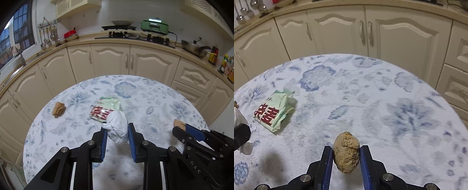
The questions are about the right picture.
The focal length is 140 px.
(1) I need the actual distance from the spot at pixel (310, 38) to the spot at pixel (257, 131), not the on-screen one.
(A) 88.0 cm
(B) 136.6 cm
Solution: A
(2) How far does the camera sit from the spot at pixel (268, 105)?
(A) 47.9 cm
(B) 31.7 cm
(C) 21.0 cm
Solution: C
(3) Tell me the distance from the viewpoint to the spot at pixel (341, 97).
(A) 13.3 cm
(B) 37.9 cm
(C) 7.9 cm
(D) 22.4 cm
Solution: D
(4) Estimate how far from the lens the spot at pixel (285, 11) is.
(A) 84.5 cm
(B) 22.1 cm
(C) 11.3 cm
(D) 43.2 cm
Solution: A
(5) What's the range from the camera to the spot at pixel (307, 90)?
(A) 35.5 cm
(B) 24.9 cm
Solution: B
